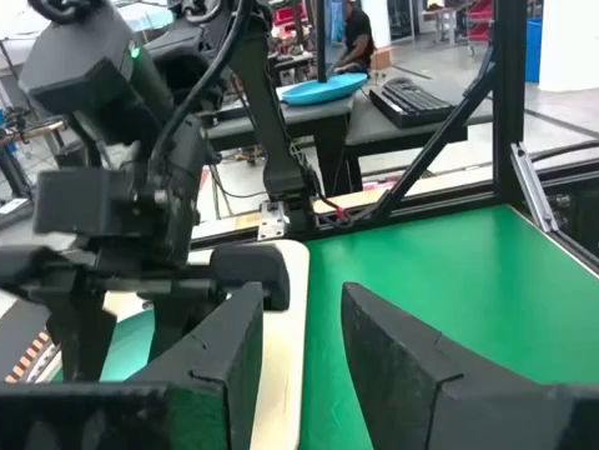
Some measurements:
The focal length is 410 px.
Q: Roughly how far is the surface at 61,265 from the surface at 518,283 in the actual scene, in cm?
A: 64.1
Q: How far is the surface at 582,401 from the surface at 498,41, in cm?
A: 92.1
Q: So which is further, the surface at 456,121 or the surface at 61,265?
A: surface at 456,121
Q: What is the true 3D distance from the surface at 77,298 to the surface at 340,201, in cm?
A: 94.3
Q: Tell me the distance from the viewpoint to the surface at 77,298. In cm, please.
A: 24.0
Q: How far is the surface at 518,283 from me, looking through this camera, in cm?
A: 65.3
